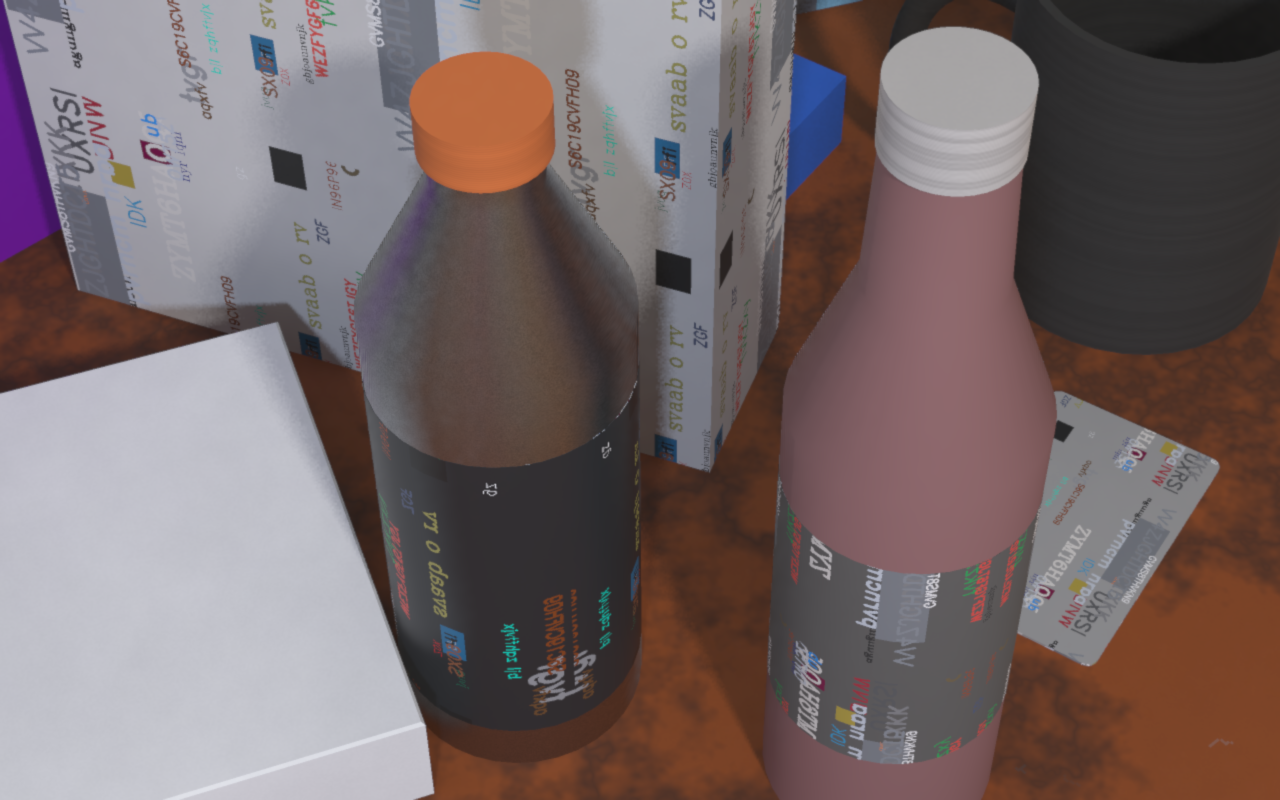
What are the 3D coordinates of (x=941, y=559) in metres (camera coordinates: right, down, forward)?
(0.065, 0.035, 0.520)

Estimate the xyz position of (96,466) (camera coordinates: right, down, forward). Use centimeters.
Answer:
(-14.8, 1.8, 65.3)

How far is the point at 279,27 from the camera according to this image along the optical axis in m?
0.62

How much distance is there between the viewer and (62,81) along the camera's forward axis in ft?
2.21

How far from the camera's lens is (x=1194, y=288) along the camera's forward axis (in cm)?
70.4

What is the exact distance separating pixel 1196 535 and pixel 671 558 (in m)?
0.15

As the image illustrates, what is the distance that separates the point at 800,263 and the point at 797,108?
50 millimetres

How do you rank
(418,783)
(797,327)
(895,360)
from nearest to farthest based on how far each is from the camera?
(895,360) → (418,783) → (797,327)

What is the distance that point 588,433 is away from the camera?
541 millimetres

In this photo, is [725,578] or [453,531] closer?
[453,531]

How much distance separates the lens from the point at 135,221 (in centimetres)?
70.7

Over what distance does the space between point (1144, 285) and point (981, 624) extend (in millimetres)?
191

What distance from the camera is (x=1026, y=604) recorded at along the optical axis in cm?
66.0

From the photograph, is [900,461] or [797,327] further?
[797,327]

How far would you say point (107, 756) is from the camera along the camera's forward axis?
1.937 feet

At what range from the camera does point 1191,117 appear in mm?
652

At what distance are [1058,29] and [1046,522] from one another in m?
0.14

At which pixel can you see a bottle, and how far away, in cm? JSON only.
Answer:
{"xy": [504, 426], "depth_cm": 52.8}
